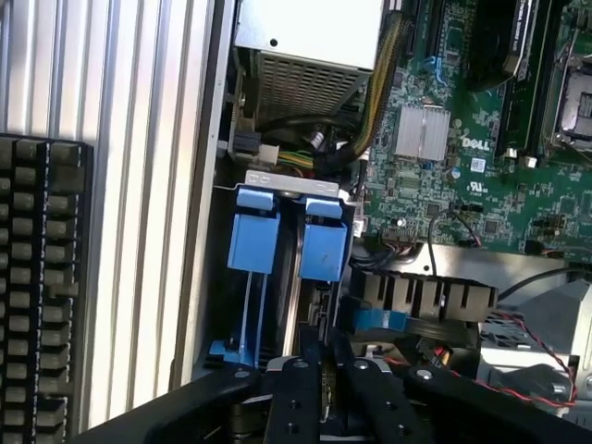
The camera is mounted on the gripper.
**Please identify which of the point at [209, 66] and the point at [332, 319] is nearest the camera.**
The point at [209, 66].

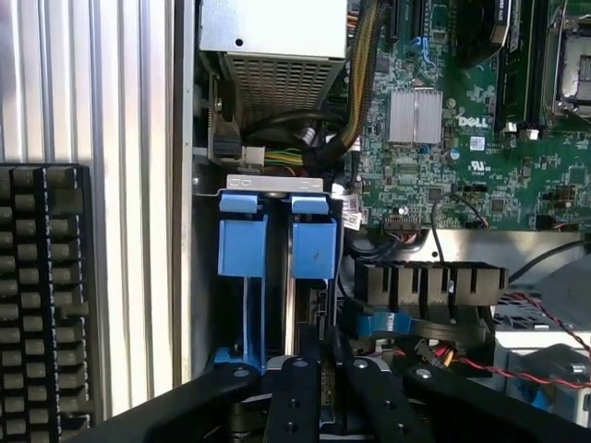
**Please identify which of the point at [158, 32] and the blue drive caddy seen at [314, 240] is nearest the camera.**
The blue drive caddy seen at [314, 240].

